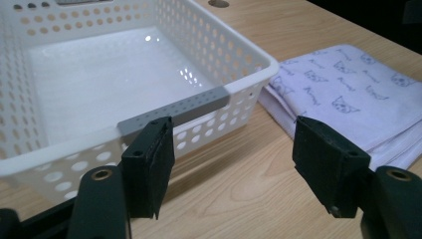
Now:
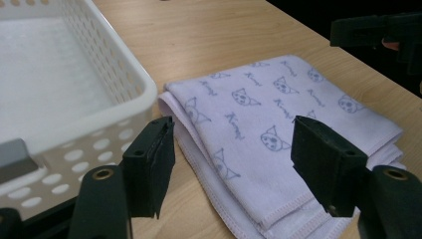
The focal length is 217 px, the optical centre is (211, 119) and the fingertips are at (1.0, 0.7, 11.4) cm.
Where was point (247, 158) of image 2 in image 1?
[325, 118]
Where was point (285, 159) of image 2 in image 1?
[355, 117]
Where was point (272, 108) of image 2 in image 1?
[337, 83]
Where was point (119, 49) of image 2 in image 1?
[237, 37]
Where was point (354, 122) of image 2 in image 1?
[408, 93]
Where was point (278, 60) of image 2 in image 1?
[333, 48]
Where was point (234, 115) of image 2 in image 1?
[310, 88]
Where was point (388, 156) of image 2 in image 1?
out of view
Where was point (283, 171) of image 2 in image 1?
[355, 125]
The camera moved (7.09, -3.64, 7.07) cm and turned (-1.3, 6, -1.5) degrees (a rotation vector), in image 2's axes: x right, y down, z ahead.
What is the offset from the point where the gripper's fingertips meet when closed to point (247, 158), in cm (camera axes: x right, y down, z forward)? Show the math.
Match in image 1: (325, 118)
Lens distortion: small
Corrected for the turn = (325, 118) rotated by (1.3, -6, 1.5) degrees = (297, 116)
Disparity in x = 297 - 247 = 50 px
Pixels from centre = 297 - 211 = 86 px
Depth = (focal length * move right - pixels from centre * move ahead) / disparity = (217 * 7.09 - 86 * 7.07) / 50 = (1538.53 - 608.02) / 50 = 930.51 / 50 = 18.6 cm
Right of the camera = (x - centre x) * depth / focal length = (247 - 211) * 18.6 / 217 = 3.1 cm
Down from the camera = (y - centre y) * depth / focal length = (158 - 119) * 18.6 / 217 = 3.3 cm
From the fingertips = (right, down, depth) - fingertips = (3.1, 3.3, 18.6) - (1.0, 0.7, 11.4) = (2.1, 2.6, 7.2) cm
Between the fingers? no
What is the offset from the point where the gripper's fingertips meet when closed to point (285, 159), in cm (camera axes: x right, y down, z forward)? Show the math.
Match in image 1: (355, 117)
Lens distortion: small
Corrected for the turn = (355, 117) rotated by (1.3, -6, 1.5) degrees = (324, 116)
Disparity in y = 116 - 159 = -43 px
Pixels from centre = 116 - 119 = -3 px
Depth = (focal length * move down - pixels from centre * move ahead) / disparity = (217 * (-3.64) - (-3) * 7.07) / (-43) = (-789.88 - (-21.21)) / (-43) = -768.67 / (-43) = 17.9 cm
Right of the camera = (x - centre x) * depth / focal length = (285 - 211) * 17.9 / 217 = 6.1 cm
Down from the camera = (y - centre y) * depth / focal length = (159 - 119) * 17.9 / 217 = 3.3 cm
From the fingertips = (right, down, depth) - fingertips = (6.1, 3.3, 17.9) - (1.0, 0.7, 11.4) = (5.1, 2.6, 6.5) cm
Between the fingers? no
